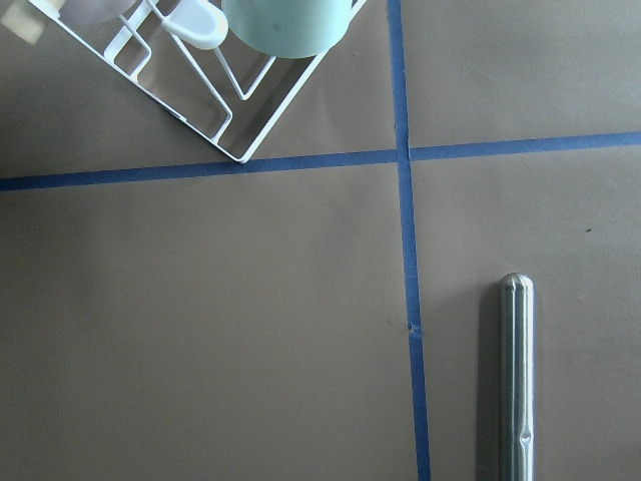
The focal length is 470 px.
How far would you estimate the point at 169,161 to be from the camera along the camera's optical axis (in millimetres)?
355

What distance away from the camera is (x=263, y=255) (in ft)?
1.168

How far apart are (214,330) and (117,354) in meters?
0.078

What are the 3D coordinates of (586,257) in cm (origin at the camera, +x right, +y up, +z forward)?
(20.0, -1.0, 35.1)

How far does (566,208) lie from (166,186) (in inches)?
11.94

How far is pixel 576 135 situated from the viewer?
350 mm

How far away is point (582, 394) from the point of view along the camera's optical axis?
1.160 feet

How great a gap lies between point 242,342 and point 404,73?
238mm

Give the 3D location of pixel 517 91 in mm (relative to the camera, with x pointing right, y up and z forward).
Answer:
(147, 114, 350)

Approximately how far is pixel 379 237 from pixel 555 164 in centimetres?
14.3

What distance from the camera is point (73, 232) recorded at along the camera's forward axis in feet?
1.175

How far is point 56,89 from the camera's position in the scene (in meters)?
0.356

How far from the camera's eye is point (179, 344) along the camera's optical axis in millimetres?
358

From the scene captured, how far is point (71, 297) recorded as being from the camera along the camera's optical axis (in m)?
0.359

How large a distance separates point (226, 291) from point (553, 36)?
1.024 feet

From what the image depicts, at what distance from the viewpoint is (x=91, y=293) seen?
359mm

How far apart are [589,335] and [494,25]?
24.4cm

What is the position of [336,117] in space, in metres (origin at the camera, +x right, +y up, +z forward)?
(0.011, 0.095, 0.353)
